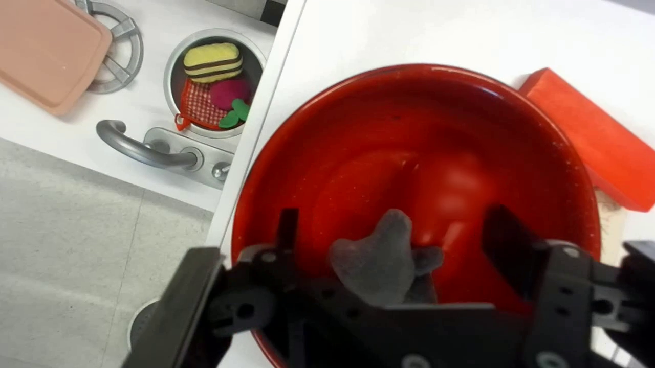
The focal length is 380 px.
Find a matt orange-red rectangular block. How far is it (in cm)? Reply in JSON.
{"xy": [617, 156], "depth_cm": 20.4}
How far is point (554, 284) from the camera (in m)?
0.096
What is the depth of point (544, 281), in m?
0.097
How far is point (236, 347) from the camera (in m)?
0.229
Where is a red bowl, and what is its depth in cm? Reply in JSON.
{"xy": [419, 139], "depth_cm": 19.2}
